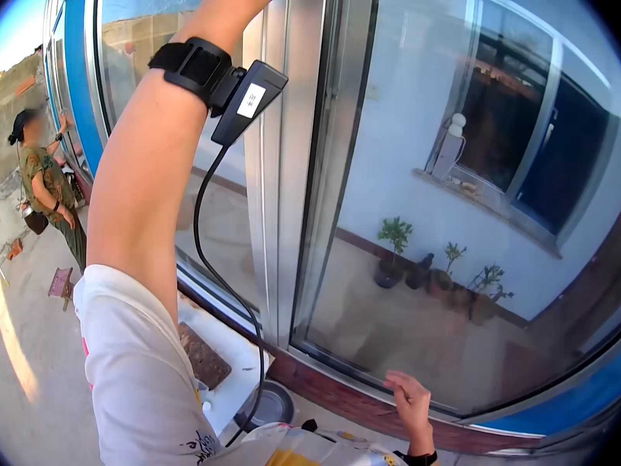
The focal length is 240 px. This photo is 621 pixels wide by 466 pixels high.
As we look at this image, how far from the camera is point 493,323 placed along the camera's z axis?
4.815 feet

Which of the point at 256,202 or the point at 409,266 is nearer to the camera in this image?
the point at 256,202

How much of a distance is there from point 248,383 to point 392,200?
5.418 ft

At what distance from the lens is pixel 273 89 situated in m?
0.150

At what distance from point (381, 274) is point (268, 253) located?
1.424 meters

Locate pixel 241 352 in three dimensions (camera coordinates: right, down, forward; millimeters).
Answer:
(-220, 386, 681)

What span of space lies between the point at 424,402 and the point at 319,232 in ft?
1.169

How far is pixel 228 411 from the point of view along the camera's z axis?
53.1 cm

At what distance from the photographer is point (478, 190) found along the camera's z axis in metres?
1.264

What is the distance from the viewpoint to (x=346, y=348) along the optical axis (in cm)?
125.2

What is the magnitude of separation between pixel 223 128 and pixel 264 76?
0.048 metres

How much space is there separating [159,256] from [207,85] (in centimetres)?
12.1

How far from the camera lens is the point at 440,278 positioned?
1537 millimetres

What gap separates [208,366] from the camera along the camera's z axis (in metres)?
0.580

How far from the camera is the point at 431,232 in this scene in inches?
60.24

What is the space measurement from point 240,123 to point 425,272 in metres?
1.707

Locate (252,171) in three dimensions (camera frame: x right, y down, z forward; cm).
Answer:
(-7.4, -7.9, 29.7)

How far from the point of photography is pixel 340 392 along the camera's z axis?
0.710 meters

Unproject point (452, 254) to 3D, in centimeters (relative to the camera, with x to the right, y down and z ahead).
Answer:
(98.9, 14.4, 145.1)
